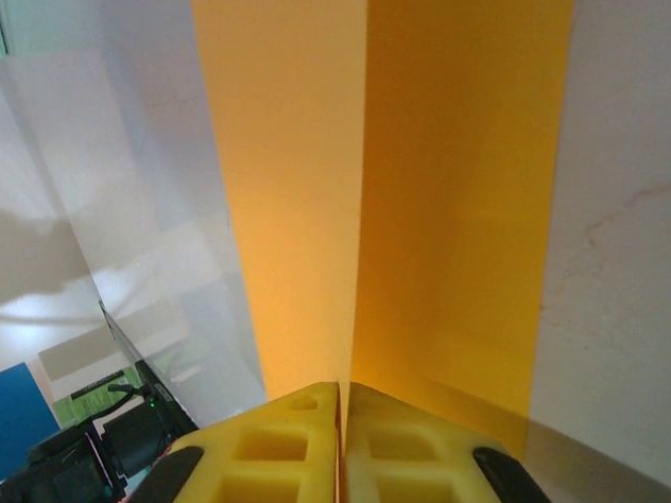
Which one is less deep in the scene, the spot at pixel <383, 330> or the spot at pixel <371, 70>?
the spot at pixel <371, 70>

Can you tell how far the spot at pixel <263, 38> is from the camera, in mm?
98 millimetres

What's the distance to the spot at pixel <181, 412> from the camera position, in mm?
423 millimetres

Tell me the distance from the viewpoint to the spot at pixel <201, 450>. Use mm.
63 millimetres

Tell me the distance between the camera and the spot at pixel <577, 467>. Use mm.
75 millimetres

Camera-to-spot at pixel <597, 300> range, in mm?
62 millimetres

